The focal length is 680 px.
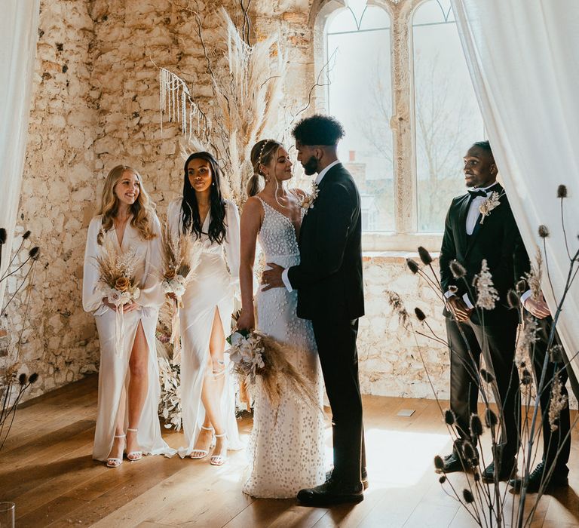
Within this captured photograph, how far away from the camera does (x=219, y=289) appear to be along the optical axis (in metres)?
4.16

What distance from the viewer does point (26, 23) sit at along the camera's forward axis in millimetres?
2352

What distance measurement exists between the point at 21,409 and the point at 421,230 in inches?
136

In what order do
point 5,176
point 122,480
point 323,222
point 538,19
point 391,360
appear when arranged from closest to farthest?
point 538,19 → point 5,176 → point 323,222 → point 122,480 → point 391,360

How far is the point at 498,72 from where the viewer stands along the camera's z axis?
1.90 meters

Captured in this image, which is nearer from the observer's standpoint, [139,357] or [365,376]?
[139,357]

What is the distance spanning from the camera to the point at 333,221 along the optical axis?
10.1 ft

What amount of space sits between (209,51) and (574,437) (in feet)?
13.6

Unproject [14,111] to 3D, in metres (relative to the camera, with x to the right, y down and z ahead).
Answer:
(-0.95, -0.53, 2.34)

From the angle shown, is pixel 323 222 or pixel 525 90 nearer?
pixel 525 90

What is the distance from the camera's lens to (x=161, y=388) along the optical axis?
4.87 meters

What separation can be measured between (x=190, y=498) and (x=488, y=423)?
7.01 feet

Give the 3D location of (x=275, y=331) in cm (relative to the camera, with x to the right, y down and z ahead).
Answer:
(-7, 34, 343)

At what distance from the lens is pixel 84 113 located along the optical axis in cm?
611

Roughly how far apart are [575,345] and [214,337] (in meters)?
2.66

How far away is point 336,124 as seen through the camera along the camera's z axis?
3.18 m

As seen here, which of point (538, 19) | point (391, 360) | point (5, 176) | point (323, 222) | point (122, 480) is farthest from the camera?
point (391, 360)

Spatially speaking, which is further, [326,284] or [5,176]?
[326,284]

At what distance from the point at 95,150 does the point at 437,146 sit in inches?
122

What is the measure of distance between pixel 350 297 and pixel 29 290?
3.13 metres

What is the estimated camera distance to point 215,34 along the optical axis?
19.0 ft

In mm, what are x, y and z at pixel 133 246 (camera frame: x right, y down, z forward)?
(-946, -107, 4086)

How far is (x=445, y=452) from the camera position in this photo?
4020mm
